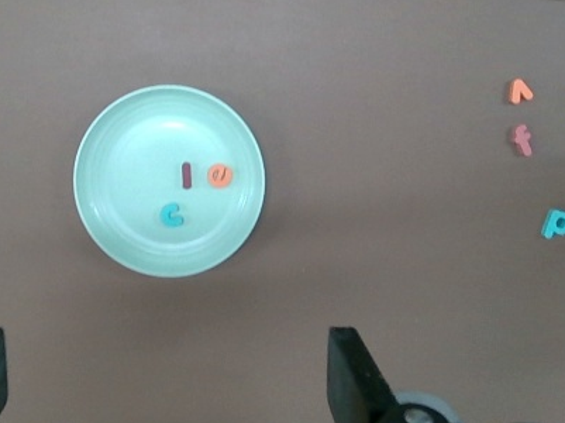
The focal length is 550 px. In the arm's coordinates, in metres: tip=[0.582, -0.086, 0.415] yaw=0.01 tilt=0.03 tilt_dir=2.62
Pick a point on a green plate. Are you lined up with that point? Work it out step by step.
Green plate: at (116, 210)
Spot straight below the gripper: (204, 163)
Error right in the image ≈ -0.094 m
Error up in the image ≈ -0.047 m
Image right, in the arm's axes = (cos(yaw), sin(yaw)) = (cos(0.01), sin(0.01)) = (1.000, 0.010)
Image up, in the arm's axes = (-sin(yaw), cos(yaw)) = (-0.010, 1.000)
Move = error right · image right + error up · image up = -0.094 · (1.000, 0.010) + (-0.047) · (-0.010, 1.000) = (-0.094, -0.048) m
Target = tip + move = (0.582, -0.086) + (-0.094, -0.048) = (0.488, -0.134) m
Length of the move = √((-0.094)² + (-0.048)²) = 0.106 m
Lined up (within 0.02 m)? 0.106 ≥ 0.02, so no
